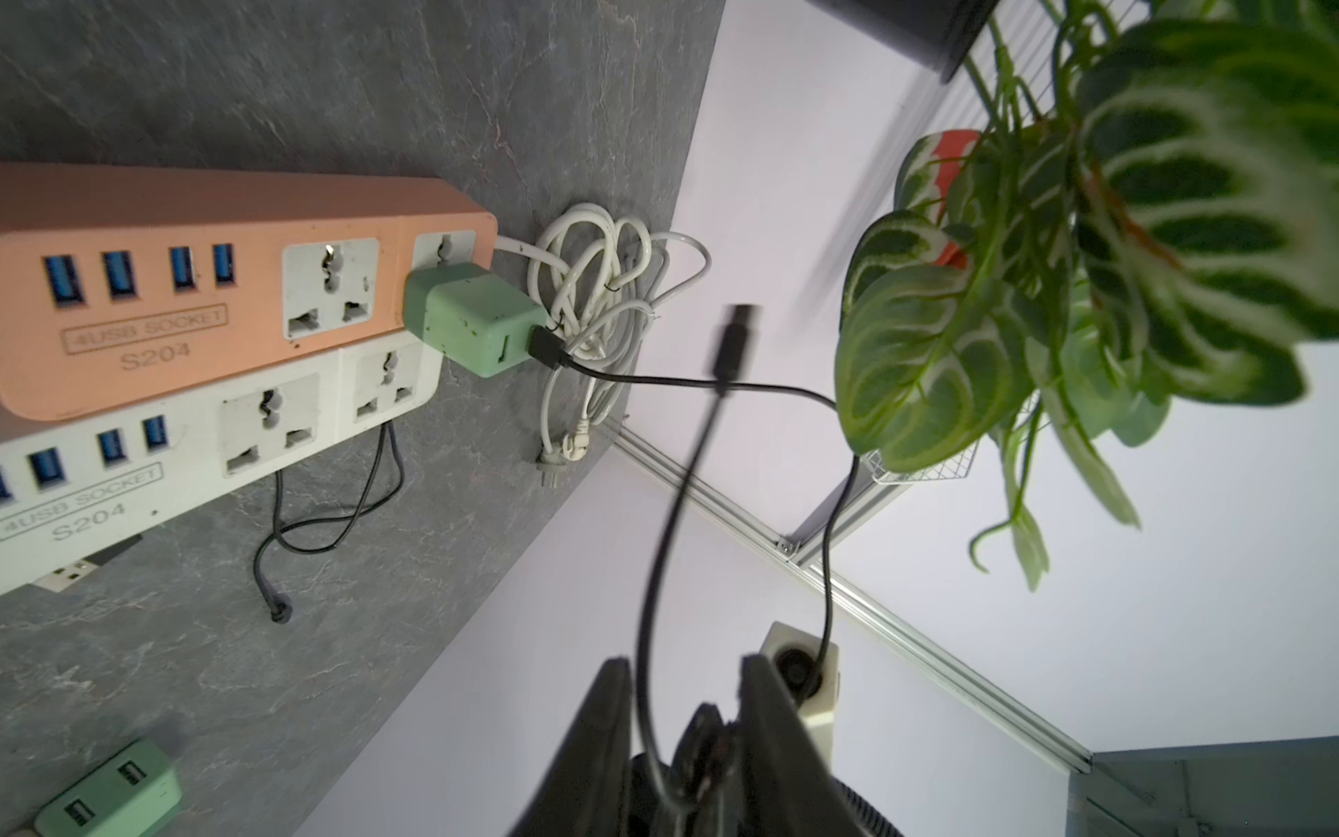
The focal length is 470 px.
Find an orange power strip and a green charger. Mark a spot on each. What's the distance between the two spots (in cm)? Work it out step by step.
Orange power strip: pixel (217, 291), depth ~ 13.6 cm
Green charger: pixel (475, 319), depth ~ 19.0 cm
Offset in the image plane ~ 5.2 cm
Depth offset = 19.0 - 13.6 = 5.4 cm
Total distance = sqrt(offset in the image plane**2 + depth offset**2) = sqrt(5.2**2 + 5.4**2) = 7.5 cm
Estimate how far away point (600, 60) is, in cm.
27.8
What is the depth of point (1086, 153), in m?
0.098
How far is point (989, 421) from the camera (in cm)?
12.2
